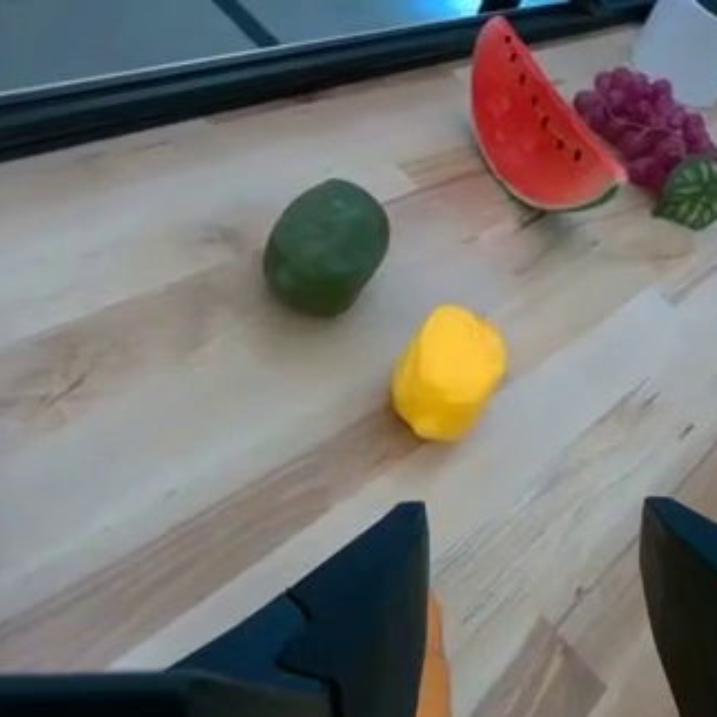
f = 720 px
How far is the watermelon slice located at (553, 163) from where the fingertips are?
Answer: Around 14.6 inches.
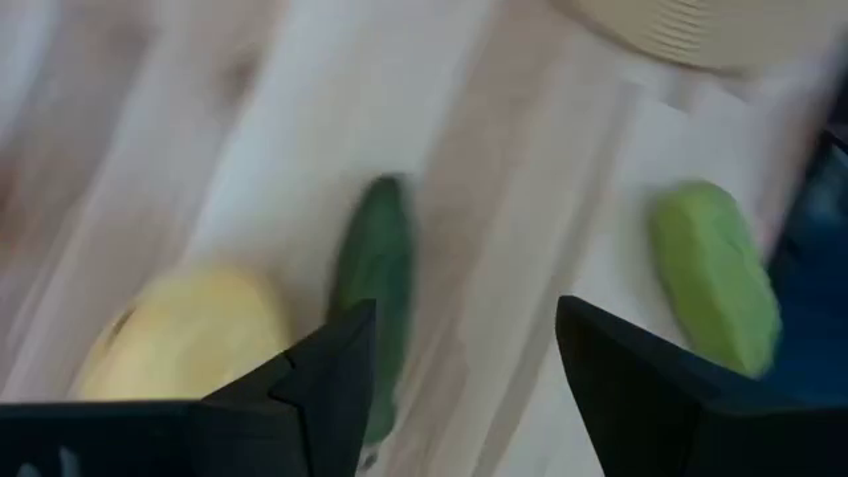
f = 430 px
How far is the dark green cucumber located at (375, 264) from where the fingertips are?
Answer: Around 3.4 inches.
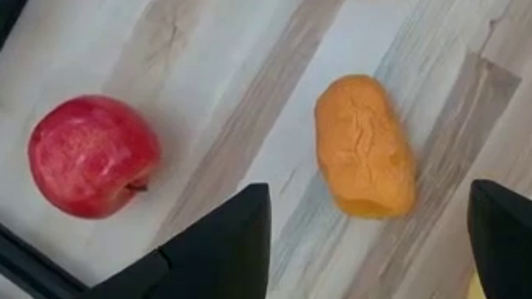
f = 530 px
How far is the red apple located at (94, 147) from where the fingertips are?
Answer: Around 10.5 inches.
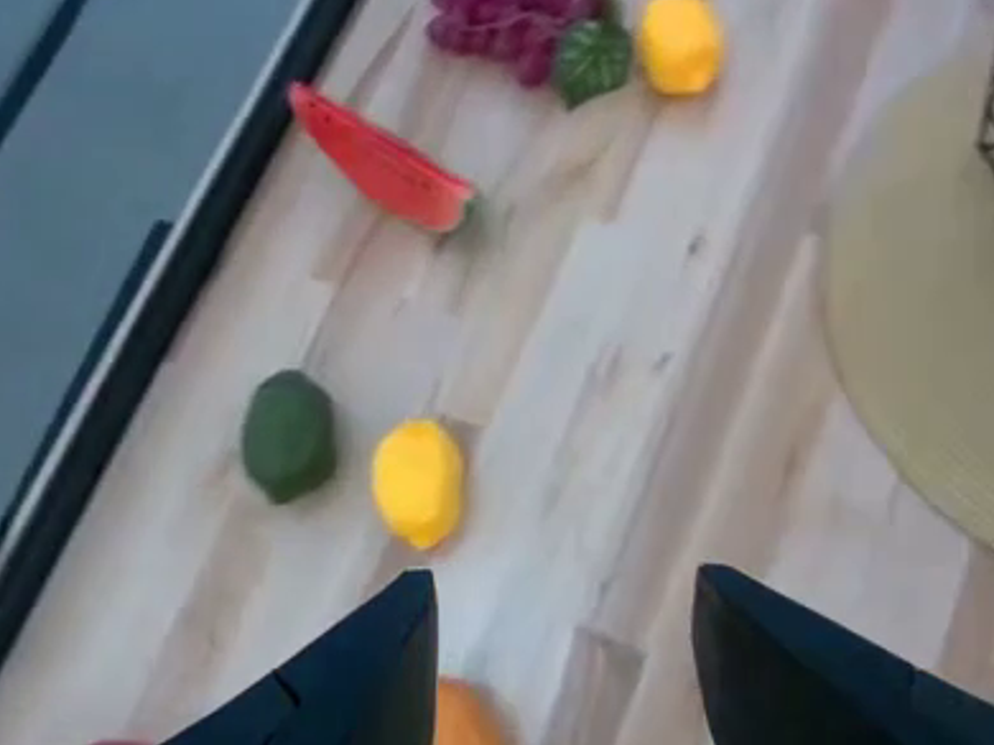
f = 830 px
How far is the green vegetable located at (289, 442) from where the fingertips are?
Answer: Around 14.8 inches.
